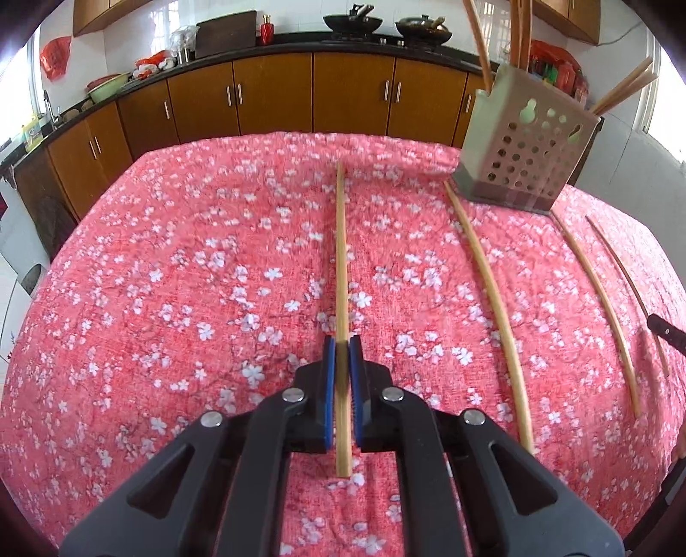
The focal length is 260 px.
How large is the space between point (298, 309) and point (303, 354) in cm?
2.9

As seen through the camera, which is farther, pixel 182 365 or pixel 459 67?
pixel 459 67

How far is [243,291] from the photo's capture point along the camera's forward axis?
15.8 cm

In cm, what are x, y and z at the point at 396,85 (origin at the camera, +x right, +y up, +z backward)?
(26.7, 95.8, -102.0)

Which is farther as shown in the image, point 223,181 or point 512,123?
point 223,181

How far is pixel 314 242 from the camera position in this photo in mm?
187

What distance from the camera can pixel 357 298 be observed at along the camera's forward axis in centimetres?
15.9

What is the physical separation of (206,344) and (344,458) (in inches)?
3.77

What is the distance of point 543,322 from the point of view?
151 millimetres

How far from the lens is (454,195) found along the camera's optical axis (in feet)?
0.772

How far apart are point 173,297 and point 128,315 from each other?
39mm

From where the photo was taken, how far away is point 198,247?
0.593 ft

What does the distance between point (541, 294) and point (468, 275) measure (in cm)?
7.1

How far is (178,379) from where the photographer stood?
0.386 ft

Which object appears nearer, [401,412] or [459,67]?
[401,412]

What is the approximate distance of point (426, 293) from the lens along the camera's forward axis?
164mm

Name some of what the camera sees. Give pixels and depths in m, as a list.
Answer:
- perforated grey utensil holder [524,148]: 0.185 m
- red floral-clothed bench [171,279]: 0.160 m

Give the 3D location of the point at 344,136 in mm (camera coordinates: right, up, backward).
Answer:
(3, 194, -319)
